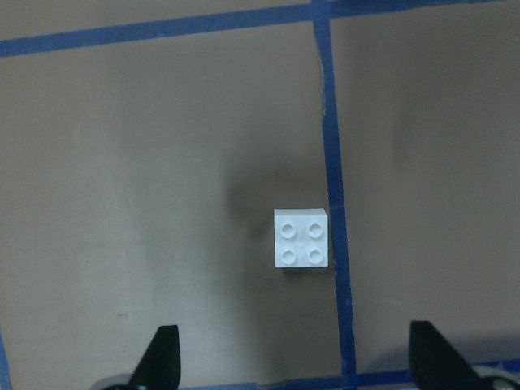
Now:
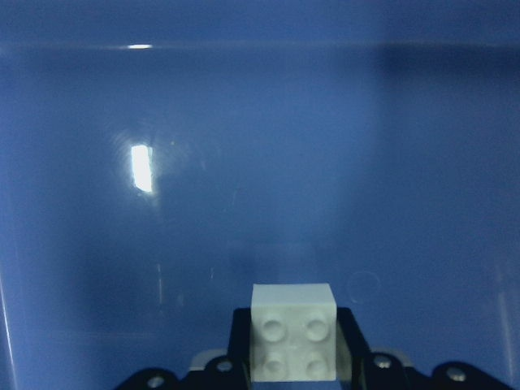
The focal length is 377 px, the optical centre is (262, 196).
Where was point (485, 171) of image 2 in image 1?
out of view
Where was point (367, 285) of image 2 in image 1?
out of view
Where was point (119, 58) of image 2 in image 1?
out of view
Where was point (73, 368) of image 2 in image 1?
out of view
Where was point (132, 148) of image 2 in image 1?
out of view
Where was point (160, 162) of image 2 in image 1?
out of view
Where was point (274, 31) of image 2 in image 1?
out of view
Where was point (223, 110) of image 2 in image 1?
out of view
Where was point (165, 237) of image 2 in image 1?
out of view
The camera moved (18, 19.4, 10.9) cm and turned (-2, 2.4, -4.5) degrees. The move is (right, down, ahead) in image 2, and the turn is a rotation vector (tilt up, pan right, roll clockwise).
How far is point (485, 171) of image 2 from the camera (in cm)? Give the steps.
Same point in image 1: out of view, so can't triangulate
Estimated depth ≈ 16.8 cm
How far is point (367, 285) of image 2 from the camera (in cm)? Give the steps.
Same point in image 1: out of view, so can't triangulate
Estimated depth ≈ 17.7 cm
